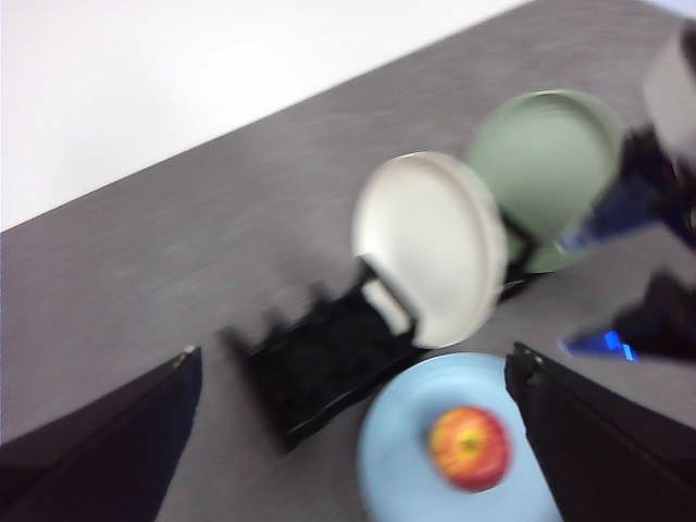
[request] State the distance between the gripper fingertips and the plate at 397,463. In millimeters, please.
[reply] 395
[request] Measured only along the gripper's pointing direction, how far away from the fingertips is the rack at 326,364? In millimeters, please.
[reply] 352
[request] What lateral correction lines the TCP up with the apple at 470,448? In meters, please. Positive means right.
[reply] +0.099
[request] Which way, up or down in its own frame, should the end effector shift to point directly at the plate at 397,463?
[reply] down
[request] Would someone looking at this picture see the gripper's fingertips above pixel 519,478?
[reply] yes
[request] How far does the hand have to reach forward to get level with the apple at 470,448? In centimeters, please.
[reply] 23.1
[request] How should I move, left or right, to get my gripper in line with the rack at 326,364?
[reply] left
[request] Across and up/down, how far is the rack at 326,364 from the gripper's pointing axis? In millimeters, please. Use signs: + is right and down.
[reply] -32, +223
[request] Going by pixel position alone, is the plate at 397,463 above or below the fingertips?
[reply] below
